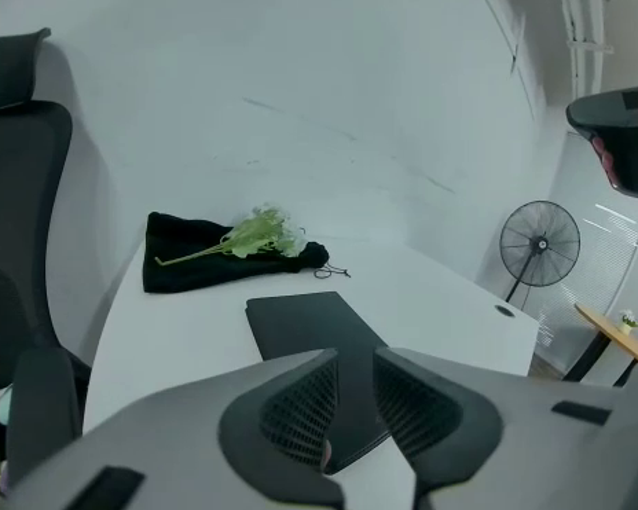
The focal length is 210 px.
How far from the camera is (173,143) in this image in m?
0.370

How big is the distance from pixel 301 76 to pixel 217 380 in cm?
57.9

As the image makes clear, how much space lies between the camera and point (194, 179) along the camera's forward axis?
422mm

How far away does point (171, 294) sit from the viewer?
26.0cm

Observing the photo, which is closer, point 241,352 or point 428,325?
point 241,352

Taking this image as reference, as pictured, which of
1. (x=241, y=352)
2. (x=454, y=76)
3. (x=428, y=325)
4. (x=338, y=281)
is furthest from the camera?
(x=454, y=76)

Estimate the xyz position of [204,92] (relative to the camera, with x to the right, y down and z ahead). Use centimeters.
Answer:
(-25.0, -32.9, 34.7)

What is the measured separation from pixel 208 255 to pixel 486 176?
58.22 inches

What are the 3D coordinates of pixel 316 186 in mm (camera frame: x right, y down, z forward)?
(-9, -191, 565)

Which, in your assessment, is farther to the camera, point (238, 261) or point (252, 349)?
point (238, 261)

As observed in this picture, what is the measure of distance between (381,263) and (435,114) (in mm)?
626

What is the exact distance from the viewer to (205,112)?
0.368 meters

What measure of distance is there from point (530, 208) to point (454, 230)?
1.124 meters

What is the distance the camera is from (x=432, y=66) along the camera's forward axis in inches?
20.42

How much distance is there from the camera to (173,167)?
390 millimetres

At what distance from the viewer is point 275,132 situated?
0.453 metres

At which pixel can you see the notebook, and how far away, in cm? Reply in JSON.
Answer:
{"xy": [304, 319], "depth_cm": 27.7}

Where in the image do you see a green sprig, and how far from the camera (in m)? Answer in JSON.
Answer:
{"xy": [250, 231], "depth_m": 0.388}

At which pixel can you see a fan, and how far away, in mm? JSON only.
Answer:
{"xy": [541, 244], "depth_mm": 1198}

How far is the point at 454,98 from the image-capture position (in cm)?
62.6
